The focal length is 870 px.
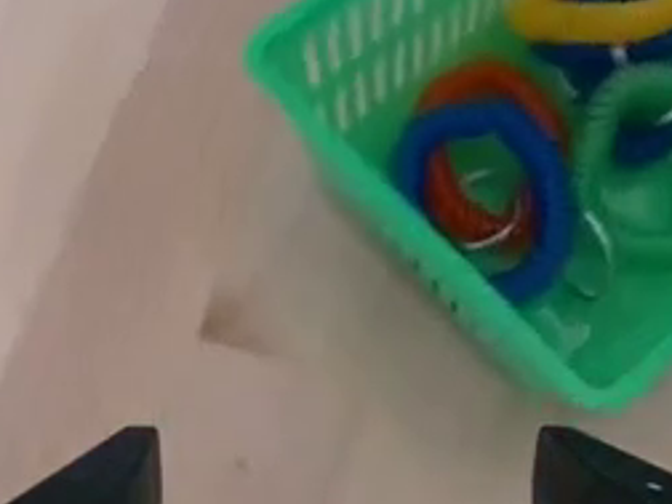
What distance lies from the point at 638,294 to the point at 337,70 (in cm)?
10.0

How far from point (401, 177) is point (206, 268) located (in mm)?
58

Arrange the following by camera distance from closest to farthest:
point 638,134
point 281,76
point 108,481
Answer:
point 108,481, point 281,76, point 638,134

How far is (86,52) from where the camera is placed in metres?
0.267

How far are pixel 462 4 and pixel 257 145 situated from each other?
68 millimetres

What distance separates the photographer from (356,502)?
0.701 feet

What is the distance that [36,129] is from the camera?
25.6 centimetres

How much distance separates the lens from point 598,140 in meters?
0.237

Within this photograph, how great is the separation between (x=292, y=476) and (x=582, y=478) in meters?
0.132

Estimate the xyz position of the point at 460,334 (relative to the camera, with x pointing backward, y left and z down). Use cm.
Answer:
(-23.2, -3.2, 2.2)

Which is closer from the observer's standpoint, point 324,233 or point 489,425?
point 489,425

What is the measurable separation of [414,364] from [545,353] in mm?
60

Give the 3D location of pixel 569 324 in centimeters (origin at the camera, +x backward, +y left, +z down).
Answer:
(-23.3, -6.1, 1.9)

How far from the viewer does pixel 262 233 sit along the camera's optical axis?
24.3 cm

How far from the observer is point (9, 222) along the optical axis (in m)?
0.243

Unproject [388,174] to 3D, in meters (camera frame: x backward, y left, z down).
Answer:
(-0.246, -0.014, -0.021)

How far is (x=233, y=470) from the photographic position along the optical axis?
216 mm

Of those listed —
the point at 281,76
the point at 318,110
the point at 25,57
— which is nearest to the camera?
the point at 281,76

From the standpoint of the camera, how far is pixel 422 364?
22.9cm

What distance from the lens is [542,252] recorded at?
223 millimetres

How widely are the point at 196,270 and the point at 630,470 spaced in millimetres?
163

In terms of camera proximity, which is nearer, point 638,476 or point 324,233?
point 638,476
